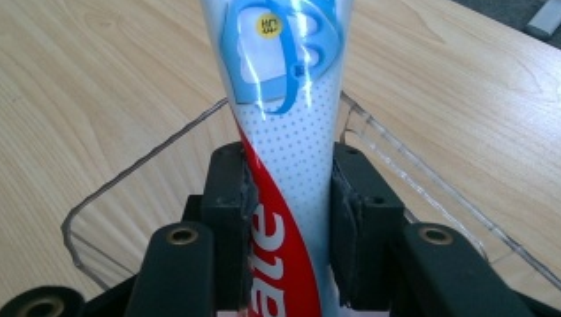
Depth estimate for the spot at (418, 94), please. [centimeters] Just the number. 26.5
What's the spatial distance between the spot at (314, 262) and the toothpaste tube at (278, 117)? [centimeters] Just the number. 3.2
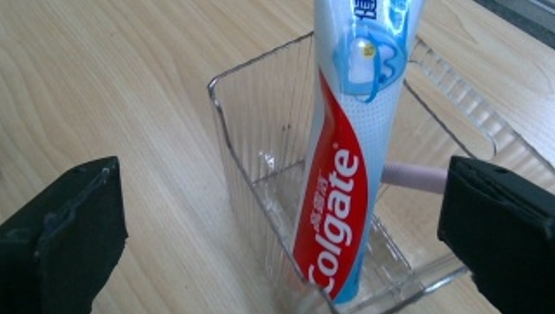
Depth estimate for the Colgate toothpaste tube at (354, 118), please. [centimeters] Just the number. 15.1
What's the spatial distance between the Colgate toothpaste tube at (354, 118) and the spot at (332, 143)? [centimeters] Just the number. 1.4
